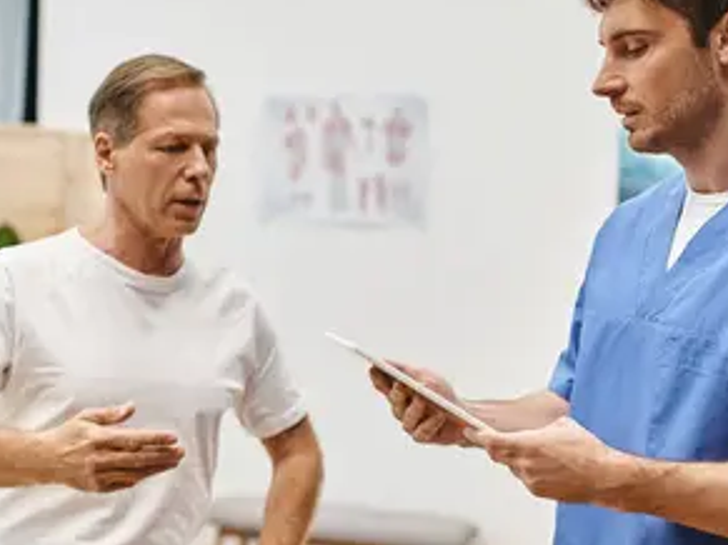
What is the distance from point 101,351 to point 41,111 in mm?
3113

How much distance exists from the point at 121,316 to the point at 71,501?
0.89 feet

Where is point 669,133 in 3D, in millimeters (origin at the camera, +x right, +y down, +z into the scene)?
(337, -154, 1555)

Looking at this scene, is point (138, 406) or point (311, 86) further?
point (311, 86)

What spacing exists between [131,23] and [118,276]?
2.86 meters

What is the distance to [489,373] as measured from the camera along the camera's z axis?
168 inches

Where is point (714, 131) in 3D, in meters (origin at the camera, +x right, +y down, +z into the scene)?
(0.39, -0.16, 1.55)

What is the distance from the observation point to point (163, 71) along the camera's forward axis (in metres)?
2.06

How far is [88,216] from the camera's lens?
14.1 ft

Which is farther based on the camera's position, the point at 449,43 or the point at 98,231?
the point at 449,43

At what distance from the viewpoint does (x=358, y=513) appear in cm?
415

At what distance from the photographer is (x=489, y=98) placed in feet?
13.9

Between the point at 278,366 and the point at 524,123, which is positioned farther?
the point at 524,123

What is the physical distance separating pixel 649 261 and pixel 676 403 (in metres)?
0.19

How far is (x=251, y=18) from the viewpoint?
178 inches

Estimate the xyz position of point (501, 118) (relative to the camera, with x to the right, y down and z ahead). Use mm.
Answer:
(415, -466, 4214)

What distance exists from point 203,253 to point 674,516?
3.34 metres

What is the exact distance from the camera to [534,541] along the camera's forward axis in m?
4.23

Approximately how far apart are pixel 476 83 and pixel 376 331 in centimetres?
84

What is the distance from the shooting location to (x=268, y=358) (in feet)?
7.07

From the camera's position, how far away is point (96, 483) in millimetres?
1707
